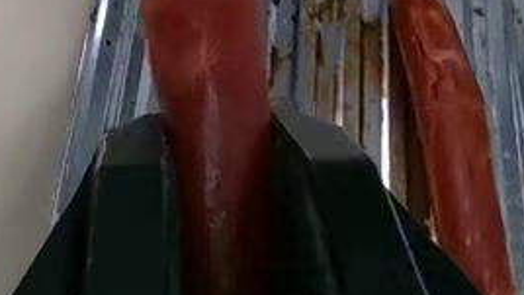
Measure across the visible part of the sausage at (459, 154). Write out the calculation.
Real size ≈ 1.5 cm
Opposite edges: (426, 161), (489, 148)
Size in the image = √((489 - 426)² + (161 - 148)²) = 64 px
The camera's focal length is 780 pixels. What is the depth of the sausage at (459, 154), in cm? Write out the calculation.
Depth = focal length · real size / size in the image = 780 · 1.5 / 64 = 18.3 cm
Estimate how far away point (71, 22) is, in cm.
20.0
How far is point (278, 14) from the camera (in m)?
0.207
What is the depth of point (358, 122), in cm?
19.8
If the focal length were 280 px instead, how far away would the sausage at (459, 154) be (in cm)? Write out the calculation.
Depth = focal length · real size / size in the image = 280 · 1.5 / 64 = 6.6 cm
